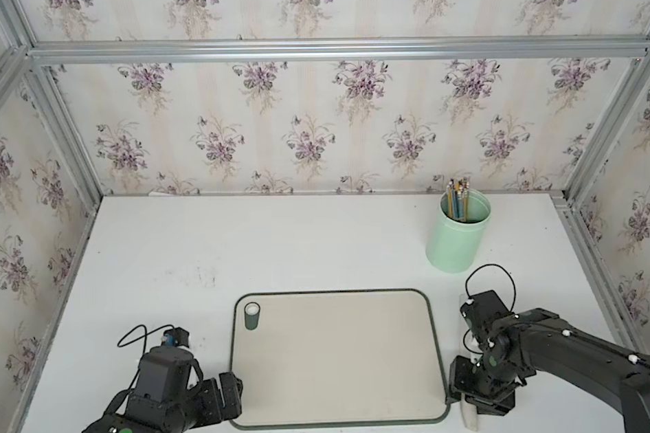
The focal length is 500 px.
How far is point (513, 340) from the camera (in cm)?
66.5
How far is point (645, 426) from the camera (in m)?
0.460
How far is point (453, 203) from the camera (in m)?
1.007
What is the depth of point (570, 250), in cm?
113.6
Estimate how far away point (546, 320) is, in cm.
66.3
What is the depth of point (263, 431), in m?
0.882
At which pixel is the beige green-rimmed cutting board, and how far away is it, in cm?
(329, 358), 94.5 cm
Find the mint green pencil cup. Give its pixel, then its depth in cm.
(455, 240), 102.8 cm
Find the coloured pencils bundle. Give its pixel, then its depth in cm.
(457, 192), 99.4 cm
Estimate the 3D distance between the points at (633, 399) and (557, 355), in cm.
13.3
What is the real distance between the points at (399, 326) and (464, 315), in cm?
21.0
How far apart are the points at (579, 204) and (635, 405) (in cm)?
91.9
